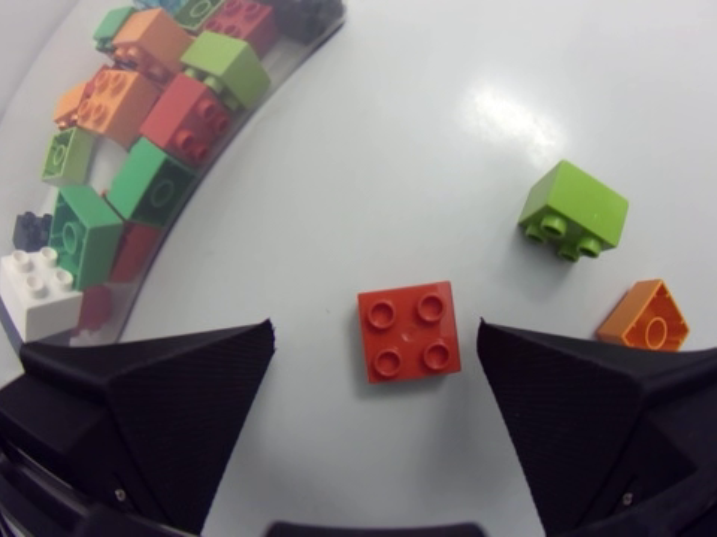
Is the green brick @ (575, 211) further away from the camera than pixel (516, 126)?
nope

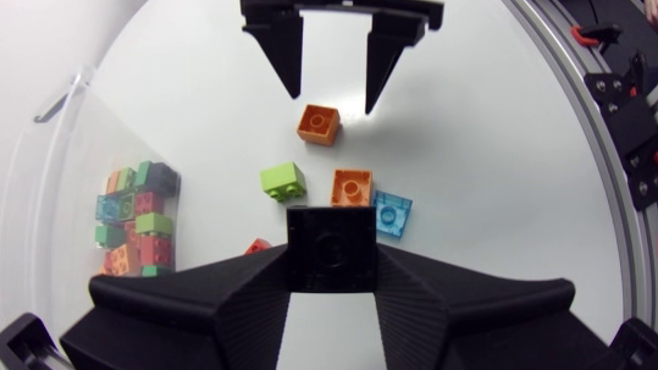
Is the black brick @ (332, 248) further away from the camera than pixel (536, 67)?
nope

